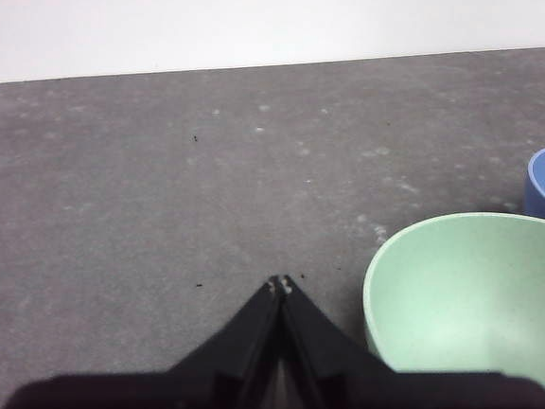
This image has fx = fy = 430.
Is point [234, 128] more remote from the camera than the green bowl near [471, 307]? Return JSON.
Answer: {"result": true}
Do you think point [267, 246] or point [215, 189] is closer to the camera? Return JSON.
Answer: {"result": "point [267, 246]"}
Give me the depth of point [78, 18]. Give it in inches. Return JSON.
Answer: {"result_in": 27.5}
how far away is point [61, 68] from the camera in this shot
Give it in inches. Return JSON.
Answer: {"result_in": 28.9}
What distance separates point [178, 130] from the camera? Give it in inches. Return JSON.
Answer: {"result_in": 21.5}
Quick one: depth of point [248, 228]? Give it in inches. Return JSON.
Answer: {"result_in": 14.4}
